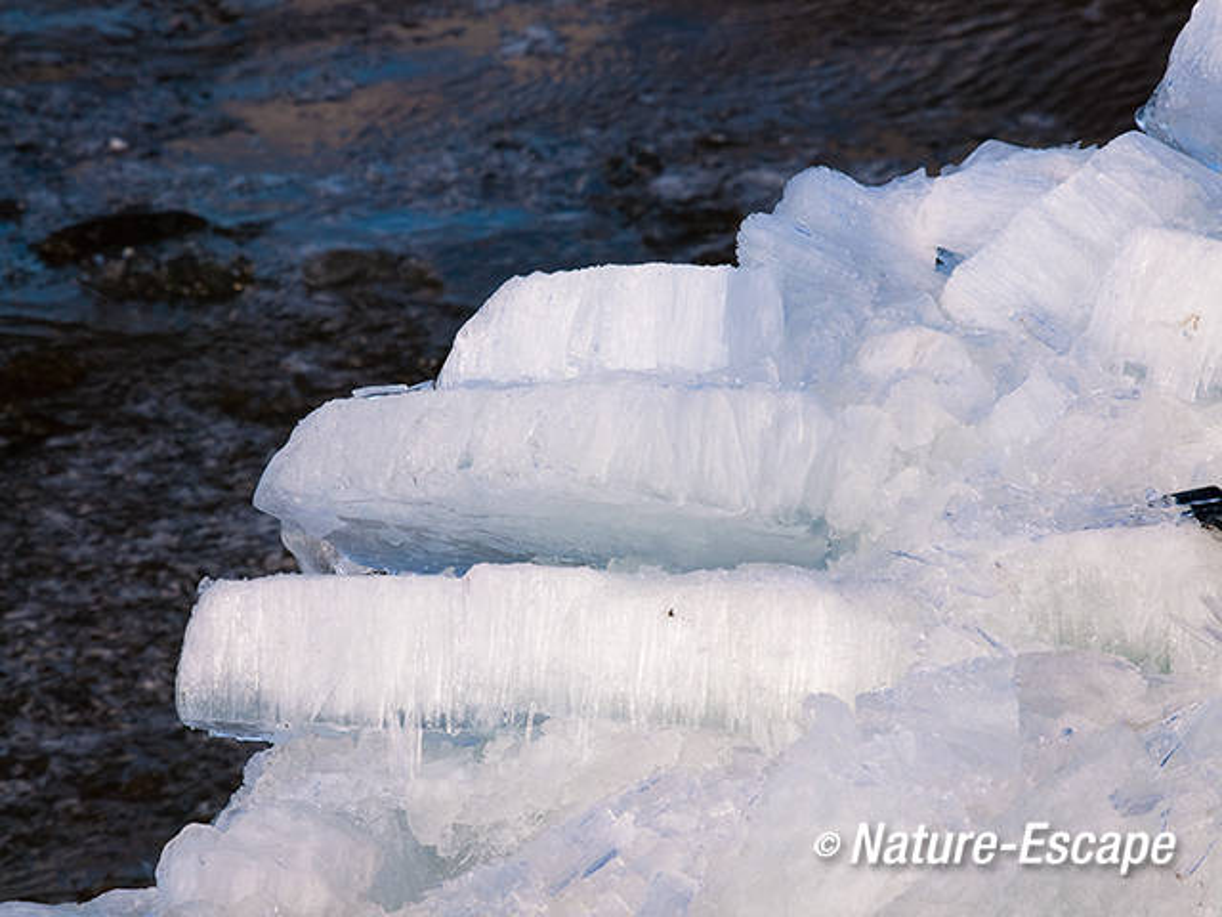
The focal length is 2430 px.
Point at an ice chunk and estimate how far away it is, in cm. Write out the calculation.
Position in the image: (539, 646)
Edge pixels: (184, 658), (980, 640)
Apparent span = √((980 − 184)² + (658 − 640)²) = 796 px
Real span ≈ 58.0 cm
Distance = focal length × real span ÷ apparent span = 2430 × 58.0 ÷ 796 = 177.1 cm
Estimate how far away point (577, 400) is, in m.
1.839
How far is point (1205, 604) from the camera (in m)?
1.725
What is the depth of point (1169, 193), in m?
1.919
